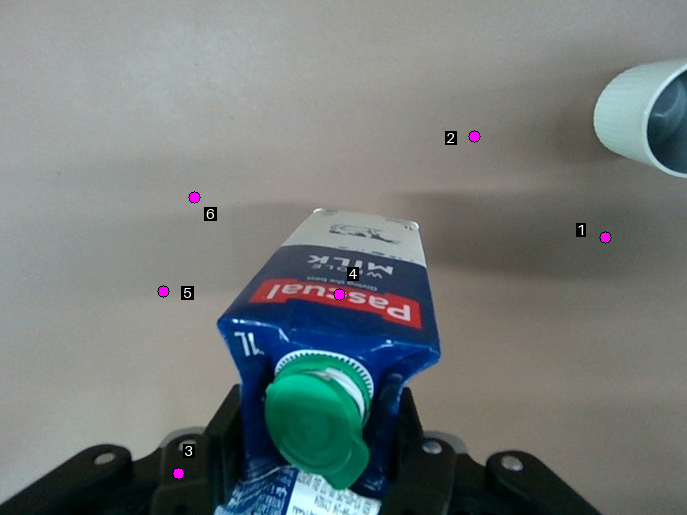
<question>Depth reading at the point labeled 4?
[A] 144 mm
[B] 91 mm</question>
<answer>[A]</answer>
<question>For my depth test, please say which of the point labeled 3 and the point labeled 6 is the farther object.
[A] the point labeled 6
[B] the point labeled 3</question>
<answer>[A]</answer>
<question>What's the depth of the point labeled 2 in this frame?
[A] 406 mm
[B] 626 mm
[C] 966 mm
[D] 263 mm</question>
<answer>[A]</answer>
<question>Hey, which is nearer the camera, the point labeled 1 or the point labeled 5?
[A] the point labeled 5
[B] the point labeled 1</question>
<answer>[B]</answer>
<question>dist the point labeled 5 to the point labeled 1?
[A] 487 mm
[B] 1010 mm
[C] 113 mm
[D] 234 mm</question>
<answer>[A]</answer>
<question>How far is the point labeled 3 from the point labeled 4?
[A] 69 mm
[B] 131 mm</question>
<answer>[A]</answer>
